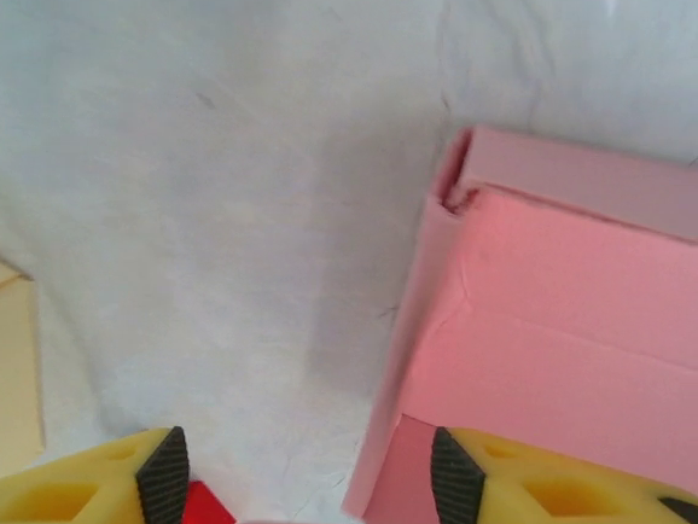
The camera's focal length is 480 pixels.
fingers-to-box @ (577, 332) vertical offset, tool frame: up: 0.3 centimeters
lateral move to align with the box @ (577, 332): right: 7.2 centimeters
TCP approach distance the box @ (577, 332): 3.7 centimeters
